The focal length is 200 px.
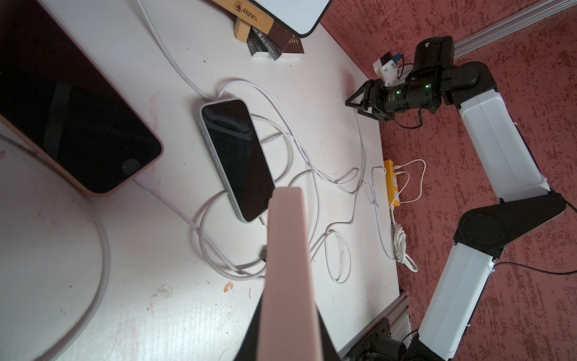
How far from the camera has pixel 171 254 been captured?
209 mm

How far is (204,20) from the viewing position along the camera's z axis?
0.28 m

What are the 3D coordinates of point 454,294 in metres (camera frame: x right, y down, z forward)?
(0.295, 0.190, 0.354)

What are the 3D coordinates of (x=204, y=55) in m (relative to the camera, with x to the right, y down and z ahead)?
(-0.110, -0.155, 0.271)

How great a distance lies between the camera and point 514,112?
56.6cm

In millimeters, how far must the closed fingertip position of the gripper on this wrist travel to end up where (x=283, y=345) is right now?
46

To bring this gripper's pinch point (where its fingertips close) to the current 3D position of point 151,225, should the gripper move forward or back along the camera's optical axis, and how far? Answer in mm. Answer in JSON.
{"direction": "forward", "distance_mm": 105}

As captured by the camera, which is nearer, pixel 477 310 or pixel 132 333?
pixel 132 333

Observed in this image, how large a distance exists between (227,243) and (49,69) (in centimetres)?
21.6

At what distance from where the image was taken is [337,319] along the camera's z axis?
0.39 meters

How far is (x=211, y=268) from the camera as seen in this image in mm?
237

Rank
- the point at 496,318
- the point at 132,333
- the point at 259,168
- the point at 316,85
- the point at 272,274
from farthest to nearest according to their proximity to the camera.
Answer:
1. the point at 496,318
2. the point at 316,85
3. the point at 259,168
4. the point at 132,333
5. the point at 272,274

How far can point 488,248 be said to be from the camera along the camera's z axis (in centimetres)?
32.8

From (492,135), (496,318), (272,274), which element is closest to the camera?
(272,274)

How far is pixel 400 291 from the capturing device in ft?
2.26

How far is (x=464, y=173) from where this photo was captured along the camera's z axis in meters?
0.62

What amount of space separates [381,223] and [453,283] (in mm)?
274

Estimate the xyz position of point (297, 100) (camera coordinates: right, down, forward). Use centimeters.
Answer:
(2.3, -14.8, 40.8)

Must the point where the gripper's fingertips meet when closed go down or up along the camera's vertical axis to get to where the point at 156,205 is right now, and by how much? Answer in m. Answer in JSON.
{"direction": "up", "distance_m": 0.025}

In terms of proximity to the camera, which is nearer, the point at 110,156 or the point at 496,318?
the point at 110,156

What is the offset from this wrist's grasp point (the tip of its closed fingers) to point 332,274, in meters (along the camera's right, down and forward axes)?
(0.092, 0.127, 0.308)

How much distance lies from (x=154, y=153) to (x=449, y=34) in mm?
860

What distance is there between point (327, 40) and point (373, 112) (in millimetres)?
224

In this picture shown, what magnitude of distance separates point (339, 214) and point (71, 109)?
435 mm

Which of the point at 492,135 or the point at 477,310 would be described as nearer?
the point at 492,135

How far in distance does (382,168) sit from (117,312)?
0.73 meters

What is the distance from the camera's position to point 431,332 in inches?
14.50
